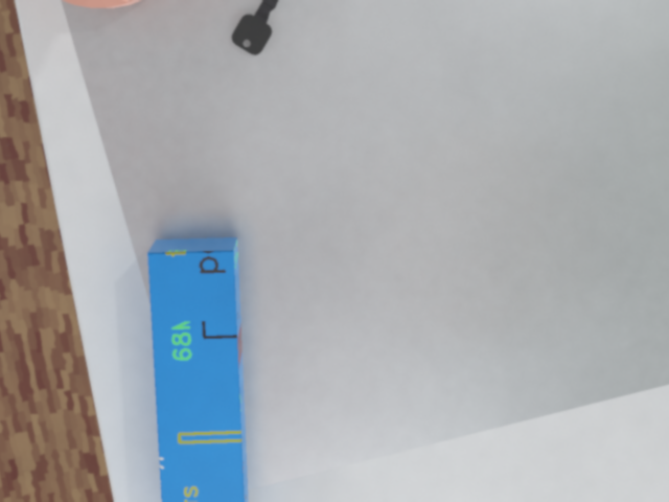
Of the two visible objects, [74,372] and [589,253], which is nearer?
[589,253]

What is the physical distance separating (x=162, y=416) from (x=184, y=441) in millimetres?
18

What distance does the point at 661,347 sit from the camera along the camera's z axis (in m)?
0.71

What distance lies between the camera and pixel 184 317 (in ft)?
2.15

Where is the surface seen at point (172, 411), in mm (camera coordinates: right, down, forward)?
(-87, 86, 666)

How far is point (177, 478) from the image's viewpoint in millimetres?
673

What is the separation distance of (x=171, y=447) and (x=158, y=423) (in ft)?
0.05

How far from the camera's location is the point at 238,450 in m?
0.67

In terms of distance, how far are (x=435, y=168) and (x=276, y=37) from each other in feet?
0.37

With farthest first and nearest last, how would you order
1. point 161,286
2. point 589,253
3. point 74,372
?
1. point 74,372
2. point 589,253
3. point 161,286

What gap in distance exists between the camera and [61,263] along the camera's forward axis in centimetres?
161.4

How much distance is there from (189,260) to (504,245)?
0.18 meters

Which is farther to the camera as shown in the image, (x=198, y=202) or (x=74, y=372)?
(x=74, y=372)

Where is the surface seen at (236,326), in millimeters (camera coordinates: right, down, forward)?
(-52, 40, 659)

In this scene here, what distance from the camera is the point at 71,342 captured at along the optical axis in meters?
1.64

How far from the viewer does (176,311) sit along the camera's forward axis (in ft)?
2.15

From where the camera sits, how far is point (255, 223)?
2.253ft
